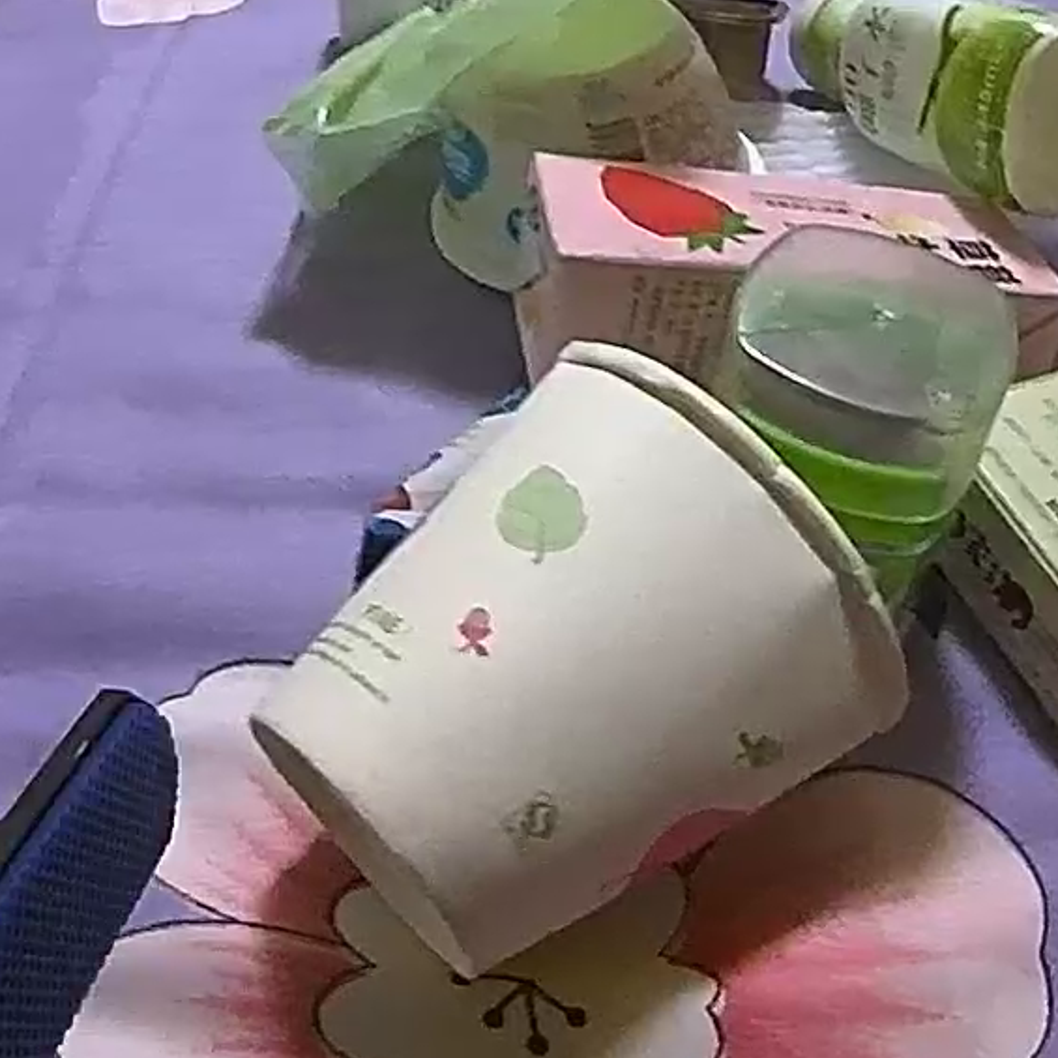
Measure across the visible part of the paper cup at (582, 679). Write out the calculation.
Physical size ~ 6.6 cm
Endpoints: (434, 510), (714, 830)
Apparent size = sqrt((714 - 434)**2 + (830 - 510)**2) = 425 px
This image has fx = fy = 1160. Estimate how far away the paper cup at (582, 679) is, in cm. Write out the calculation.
Distance from the camera = focal length * physical size / apparent size = 1160 * 6.6 / 425 = 18.0 cm
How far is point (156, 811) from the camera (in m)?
0.10
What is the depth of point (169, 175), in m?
0.34
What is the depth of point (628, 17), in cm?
28.0
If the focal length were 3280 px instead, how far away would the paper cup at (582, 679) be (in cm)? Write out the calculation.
Distance from the camera = focal length * physical size / apparent size = 3280 * 6.6 / 425 = 50.9 cm
